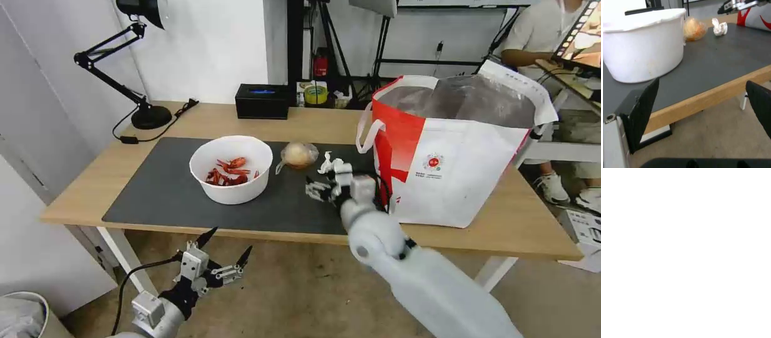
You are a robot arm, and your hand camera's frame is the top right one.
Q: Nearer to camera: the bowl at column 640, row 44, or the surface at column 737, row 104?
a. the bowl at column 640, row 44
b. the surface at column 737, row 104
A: a
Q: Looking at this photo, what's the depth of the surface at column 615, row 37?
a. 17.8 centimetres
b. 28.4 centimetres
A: a
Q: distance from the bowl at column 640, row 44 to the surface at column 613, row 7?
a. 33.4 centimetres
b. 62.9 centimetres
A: b
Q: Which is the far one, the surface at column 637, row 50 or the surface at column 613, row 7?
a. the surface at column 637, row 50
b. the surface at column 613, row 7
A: b
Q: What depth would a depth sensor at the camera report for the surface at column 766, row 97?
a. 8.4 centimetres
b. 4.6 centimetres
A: a
